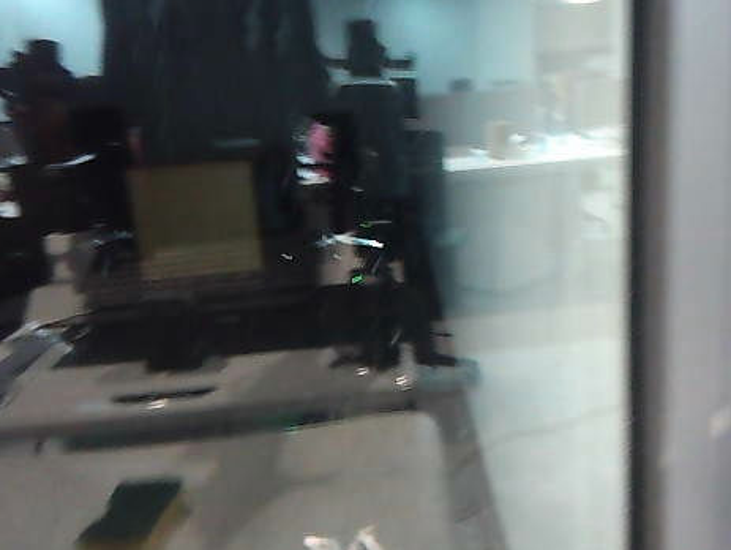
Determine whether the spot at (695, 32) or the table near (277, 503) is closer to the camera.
spot at (695, 32)
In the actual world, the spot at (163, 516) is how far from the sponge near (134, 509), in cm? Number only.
3.4
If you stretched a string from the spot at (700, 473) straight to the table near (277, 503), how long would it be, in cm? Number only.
48.2
